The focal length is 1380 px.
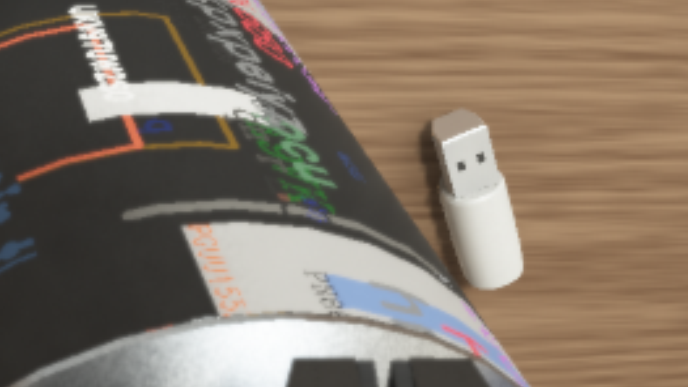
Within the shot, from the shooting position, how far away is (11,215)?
121mm

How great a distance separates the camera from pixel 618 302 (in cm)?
27.0

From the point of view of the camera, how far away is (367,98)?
22.7cm

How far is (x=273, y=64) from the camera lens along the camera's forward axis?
0.522 ft

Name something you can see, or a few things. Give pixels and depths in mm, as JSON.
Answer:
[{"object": "plug", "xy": [477, 202], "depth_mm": 232}, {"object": "can", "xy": [74, 270], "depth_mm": 112}]
